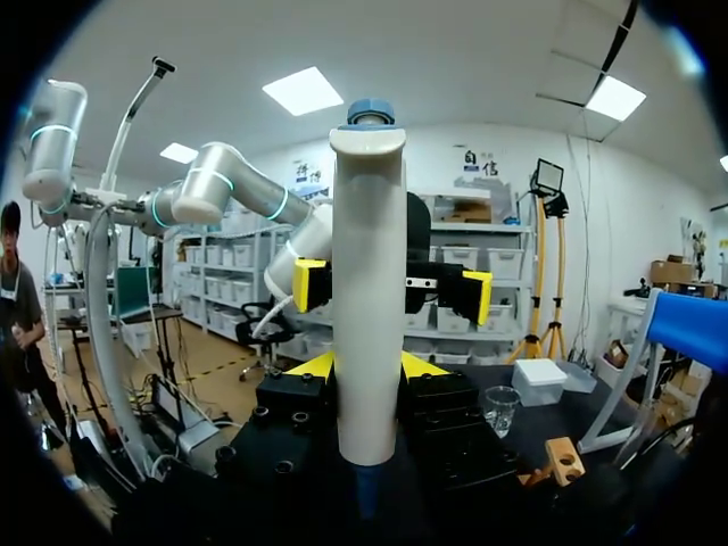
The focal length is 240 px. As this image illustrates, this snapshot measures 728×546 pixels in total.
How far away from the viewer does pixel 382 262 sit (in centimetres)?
7.4

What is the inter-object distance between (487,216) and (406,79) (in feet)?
4.609

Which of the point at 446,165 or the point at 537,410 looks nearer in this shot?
the point at 537,410

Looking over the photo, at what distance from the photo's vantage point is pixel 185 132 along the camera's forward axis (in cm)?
212.5

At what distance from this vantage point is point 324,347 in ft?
6.540

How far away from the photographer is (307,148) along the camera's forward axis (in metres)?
2.794

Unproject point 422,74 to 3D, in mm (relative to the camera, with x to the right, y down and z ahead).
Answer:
(457, -1622, 1526)

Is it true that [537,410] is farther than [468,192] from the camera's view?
No

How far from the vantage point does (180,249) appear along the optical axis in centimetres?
301.2

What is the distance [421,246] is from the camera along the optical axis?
21.1 centimetres

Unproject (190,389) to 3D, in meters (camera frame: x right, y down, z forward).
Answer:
(-1.406, 0.980, 1.313)

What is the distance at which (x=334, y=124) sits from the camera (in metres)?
2.466

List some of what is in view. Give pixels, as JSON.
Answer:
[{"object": "clear beaker", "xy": [499, 407]}]

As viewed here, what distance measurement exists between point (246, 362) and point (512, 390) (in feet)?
7.958

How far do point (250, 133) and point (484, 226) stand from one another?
293.2 centimetres

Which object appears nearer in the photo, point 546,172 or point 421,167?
point 546,172

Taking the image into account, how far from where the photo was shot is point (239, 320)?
245.7cm

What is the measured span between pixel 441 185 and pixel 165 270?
5494 mm
